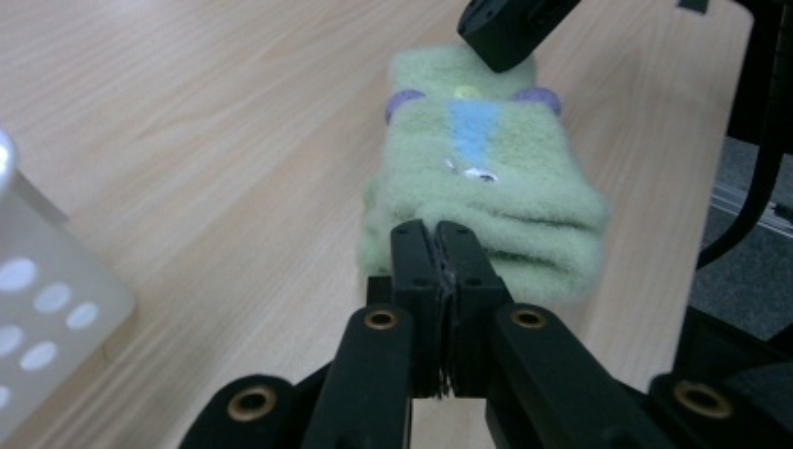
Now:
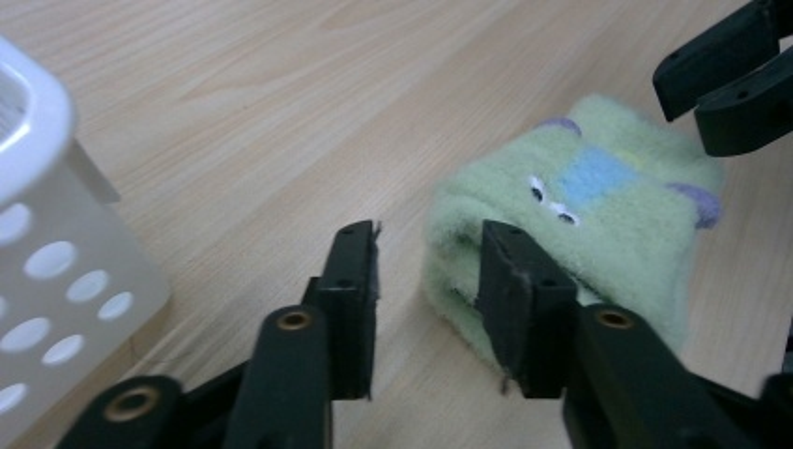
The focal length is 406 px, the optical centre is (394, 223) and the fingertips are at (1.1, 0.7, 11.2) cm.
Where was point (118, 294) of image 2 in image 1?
[83, 305]
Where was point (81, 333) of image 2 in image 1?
[53, 340]
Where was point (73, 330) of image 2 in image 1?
[45, 337]
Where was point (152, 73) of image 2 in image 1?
[111, 118]
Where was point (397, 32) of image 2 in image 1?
[332, 54]
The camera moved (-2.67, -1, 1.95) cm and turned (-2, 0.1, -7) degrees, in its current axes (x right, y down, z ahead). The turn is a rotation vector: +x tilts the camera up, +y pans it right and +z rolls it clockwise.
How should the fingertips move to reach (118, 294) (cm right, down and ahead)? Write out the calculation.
Same point in image 1: (83, 305)
Lens distortion: small
Corrected for the turn = (83, 305) rotated by (2, -0.1, 7) degrees = (77, 252)
Shift in y = 252 - 294 = -42 px
Pixels from centre = 252 - 223 = 29 px
Depth = (focal length * move down - pixels from centre * move ahead) / shift = (406 * (-1) - 29 * 1.95) / (-42) = (-406 - 56.55) / (-42) = -462.55 / (-42) = 11.0 cm
Right of the camera = (x - centre x) * depth / focal length = (118 - 394) * 11.0 / 406 = -7.5 cm
Down from the camera = (y - centre y) * depth / focal length = (294 - 223) * 11.0 / 406 = 1.9 cm
From the fingertips = (right, down, depth) - fingertips = (-7.5, 1.9, 11.0) - (1.1, 0.7, 11.2) = (-8.6, 1.2, -0.2) cm
Between the fingers? no
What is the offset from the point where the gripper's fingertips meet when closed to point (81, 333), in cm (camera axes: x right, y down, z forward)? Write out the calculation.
Same point in image 1: (53, 340)
Lens distortion: small
Corrected for the turn = (53, 340) rotated by (2, -0.1, 7) degrees = (44, 283)
Shift in y = 283 - 333 = -50 px
Pixels from centre = 283 - 223 = 60 px
Depth = (focal length * move down - pixels from centre * move ahead) / shift = (406 * (-1) - 60 * 1.95) / (-50) = (-406 - 117) / (-50) = -523 / (-50) = 10.5 cm
Right of the camera = (x - centre x) * depth / focal length = (81 - 394) * 10.5 / 406 = -8.1 cm
Down from the camera = (y - centre y) * depth / focal length = (333 - 223) * 10.5 / 406 = 2.8 cm
From the fingertips = (right, down, depth) - fingertips = (-8.1, 2.8, 10.5) - (1.1, 0.7, 11.2) = (-9.2, 2.1, -0.7) cm
Between the fingers? no
